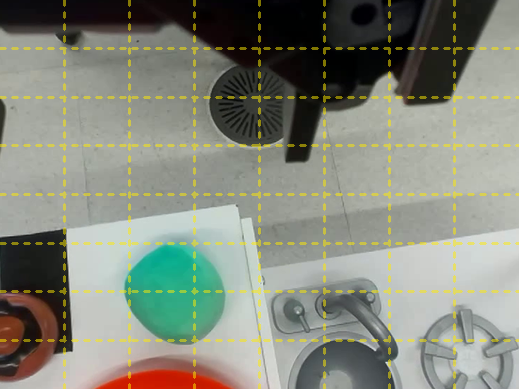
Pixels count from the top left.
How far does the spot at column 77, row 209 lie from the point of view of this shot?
Around 47.0 inches
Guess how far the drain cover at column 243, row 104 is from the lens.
Around 49.9 inches
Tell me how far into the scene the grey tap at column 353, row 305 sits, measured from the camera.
Around 24.2 inches
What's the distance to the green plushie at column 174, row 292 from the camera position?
Around 12.7 inches
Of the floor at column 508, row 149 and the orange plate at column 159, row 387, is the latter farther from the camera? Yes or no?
No
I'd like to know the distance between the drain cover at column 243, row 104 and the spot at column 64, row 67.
Around 18.2 inches
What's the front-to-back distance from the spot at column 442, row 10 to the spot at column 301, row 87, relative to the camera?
Around 0.9 inches
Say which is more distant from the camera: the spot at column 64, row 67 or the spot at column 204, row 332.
The spot at column 64, row 67
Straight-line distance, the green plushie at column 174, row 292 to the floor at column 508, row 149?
Around 48.2 inches
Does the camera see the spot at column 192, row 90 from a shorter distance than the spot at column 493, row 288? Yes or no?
No
